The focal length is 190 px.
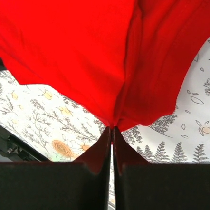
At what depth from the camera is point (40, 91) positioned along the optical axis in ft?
0.782

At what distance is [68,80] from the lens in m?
0.164

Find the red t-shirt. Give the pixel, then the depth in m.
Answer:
(80,42), 0.144 m

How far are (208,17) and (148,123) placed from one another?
0.306 feet

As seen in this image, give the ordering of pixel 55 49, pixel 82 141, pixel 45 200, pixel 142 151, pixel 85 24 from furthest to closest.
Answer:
pixel 82 141 > pixel 142 151 > pixel 55 49 > pixel 85 24 > pixel 45 200

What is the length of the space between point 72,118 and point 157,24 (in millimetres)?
159

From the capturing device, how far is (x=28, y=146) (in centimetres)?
36.4

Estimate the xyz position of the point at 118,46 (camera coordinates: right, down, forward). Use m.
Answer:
(0.010, -0.041, 0.130)

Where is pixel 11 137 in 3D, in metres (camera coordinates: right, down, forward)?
(-0.182, 0.063, 0.368)

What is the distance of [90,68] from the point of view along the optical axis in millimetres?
148

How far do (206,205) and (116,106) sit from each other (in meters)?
0.121

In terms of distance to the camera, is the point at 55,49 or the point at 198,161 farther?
the point at 198,161

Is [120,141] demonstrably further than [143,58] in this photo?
No

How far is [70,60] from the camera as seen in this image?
0.508 feet

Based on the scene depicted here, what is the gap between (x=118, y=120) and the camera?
15.1 centimetres

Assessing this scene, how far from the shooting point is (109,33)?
129 millimetres

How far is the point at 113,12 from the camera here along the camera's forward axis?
0.394 feet

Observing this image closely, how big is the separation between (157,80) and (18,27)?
12.9 centimetres
